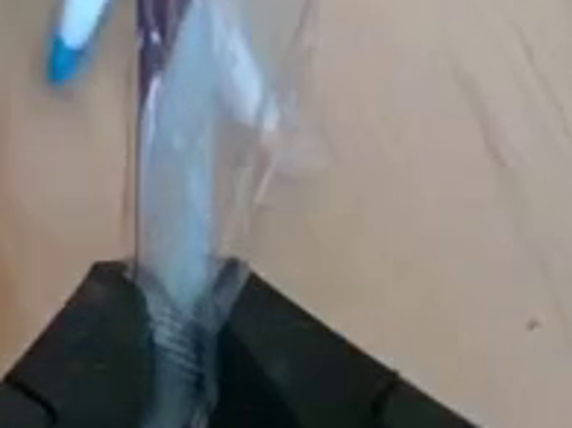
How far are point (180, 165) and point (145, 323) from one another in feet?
0.053

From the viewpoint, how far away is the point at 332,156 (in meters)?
0.281

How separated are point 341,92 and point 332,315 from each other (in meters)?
0.063

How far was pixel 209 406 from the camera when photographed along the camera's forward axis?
9.2 centimetres

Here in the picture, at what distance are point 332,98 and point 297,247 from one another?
0.044m

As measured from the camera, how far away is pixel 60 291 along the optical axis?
268 mm

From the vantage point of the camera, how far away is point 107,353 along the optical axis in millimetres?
80

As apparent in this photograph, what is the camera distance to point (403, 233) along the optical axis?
28.3 centimetres

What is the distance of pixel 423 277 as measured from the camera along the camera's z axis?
0.283 metres

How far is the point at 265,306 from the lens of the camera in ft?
0.309

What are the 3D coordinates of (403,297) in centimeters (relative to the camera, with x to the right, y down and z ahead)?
(3.1, 2.3, 28.2)

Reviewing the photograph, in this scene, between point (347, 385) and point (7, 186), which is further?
point (7, 186)

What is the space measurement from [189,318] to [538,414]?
0.692ft

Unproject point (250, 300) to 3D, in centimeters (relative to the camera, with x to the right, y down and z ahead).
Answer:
(-0.4, 0.8, 9.4)

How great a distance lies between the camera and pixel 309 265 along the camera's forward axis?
0.279 metres

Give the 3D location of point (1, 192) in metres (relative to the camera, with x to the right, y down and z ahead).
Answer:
(-0.082, -0.006, 0.267)

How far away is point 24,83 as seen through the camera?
10.61 inches

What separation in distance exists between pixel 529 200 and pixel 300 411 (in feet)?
0.745

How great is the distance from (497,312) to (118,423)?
22.7 centimetres
